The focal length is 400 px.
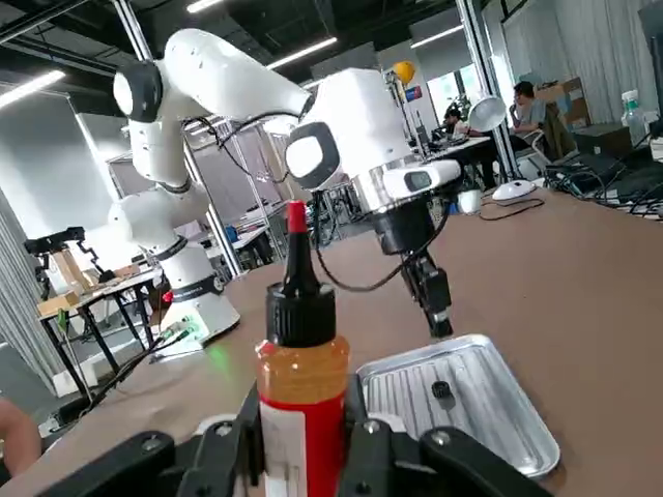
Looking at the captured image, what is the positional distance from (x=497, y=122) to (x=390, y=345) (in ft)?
2.892

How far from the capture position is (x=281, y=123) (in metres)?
0.597

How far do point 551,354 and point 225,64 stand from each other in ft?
1.955

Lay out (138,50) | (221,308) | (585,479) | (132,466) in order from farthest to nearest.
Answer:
(138,50) > (221,308) > (585,479) > (132,466)

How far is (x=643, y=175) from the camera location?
38.16 inches

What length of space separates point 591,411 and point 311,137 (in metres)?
0.409

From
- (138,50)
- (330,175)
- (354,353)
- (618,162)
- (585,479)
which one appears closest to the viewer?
(585,479)

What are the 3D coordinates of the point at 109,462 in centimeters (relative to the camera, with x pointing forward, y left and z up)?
(9.6, 5.4, -5.1)

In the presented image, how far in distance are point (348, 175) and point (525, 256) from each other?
20.71 inches

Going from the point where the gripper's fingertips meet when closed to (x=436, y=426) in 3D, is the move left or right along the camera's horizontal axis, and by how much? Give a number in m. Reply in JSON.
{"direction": "right", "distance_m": 0.124}

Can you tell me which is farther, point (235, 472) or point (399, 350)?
point (399, 350)

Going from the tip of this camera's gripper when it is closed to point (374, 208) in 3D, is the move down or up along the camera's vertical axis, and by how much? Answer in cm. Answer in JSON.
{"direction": "up", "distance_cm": 10.0}

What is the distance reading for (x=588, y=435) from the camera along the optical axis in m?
0.370

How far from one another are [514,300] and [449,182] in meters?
0.336

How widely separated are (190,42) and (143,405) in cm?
66.4

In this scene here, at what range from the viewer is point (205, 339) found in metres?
0.977

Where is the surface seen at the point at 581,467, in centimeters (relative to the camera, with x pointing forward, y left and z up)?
(34.3, -21.4, -18.7)

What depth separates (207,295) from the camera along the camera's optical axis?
3.279 ft

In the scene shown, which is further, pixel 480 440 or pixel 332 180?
pixel 332 180

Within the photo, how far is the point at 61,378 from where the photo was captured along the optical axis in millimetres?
3184

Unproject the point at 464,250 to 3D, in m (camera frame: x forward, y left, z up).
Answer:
(0.987, -0.324, 0.000)

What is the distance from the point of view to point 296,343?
11.6 centimetres

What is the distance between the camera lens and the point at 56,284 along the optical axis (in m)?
3.068

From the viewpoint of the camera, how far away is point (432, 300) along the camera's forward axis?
0.458 metres

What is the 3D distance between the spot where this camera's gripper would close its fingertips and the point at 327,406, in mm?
42

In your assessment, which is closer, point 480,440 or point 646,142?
point 480,440

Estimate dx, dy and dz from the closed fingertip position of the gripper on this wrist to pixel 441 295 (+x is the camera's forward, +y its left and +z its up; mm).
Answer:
(298, -132, 3)
